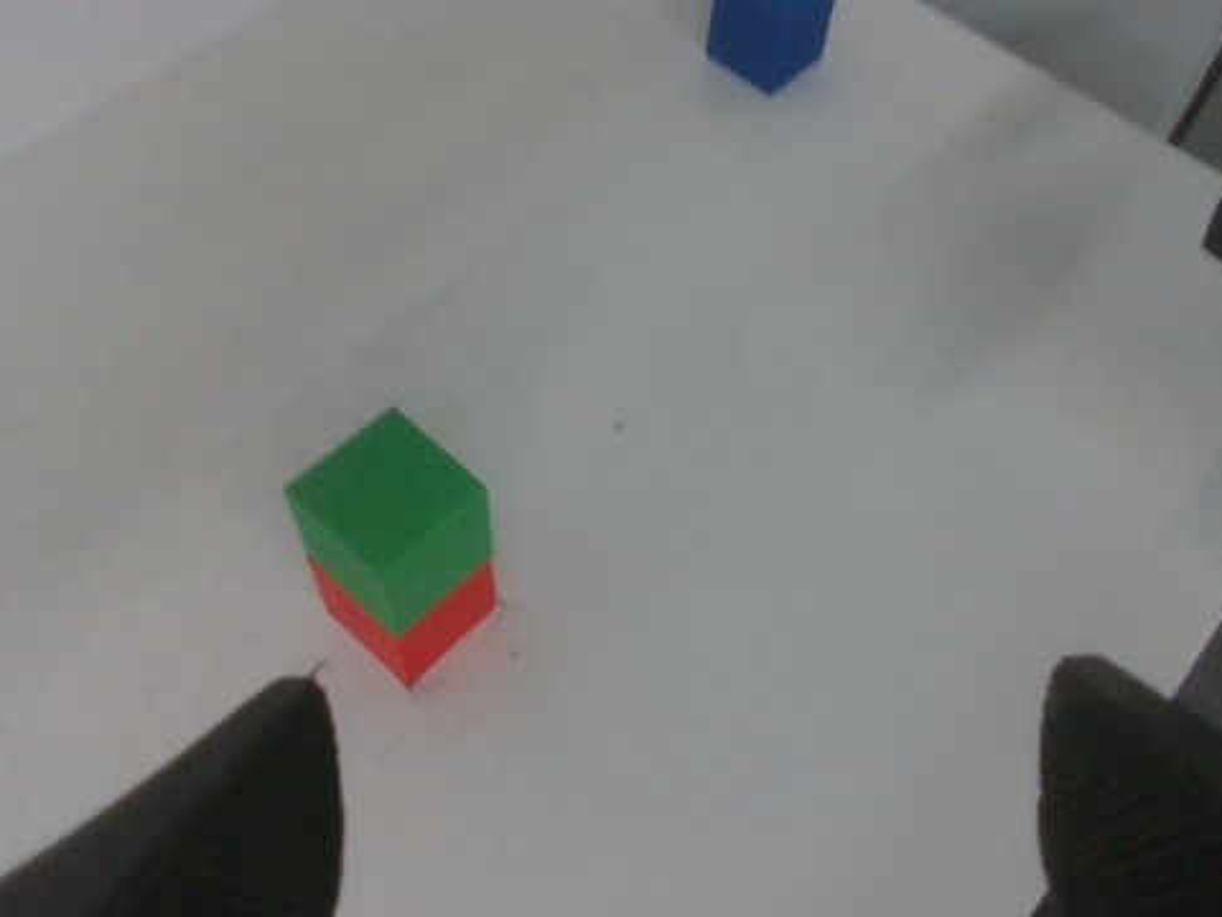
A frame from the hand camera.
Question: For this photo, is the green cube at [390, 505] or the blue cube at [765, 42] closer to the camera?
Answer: the green cube

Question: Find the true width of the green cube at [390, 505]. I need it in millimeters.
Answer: approximately 69 millimeters

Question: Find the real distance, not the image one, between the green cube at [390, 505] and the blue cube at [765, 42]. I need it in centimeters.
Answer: approximately 38.3 centimeters

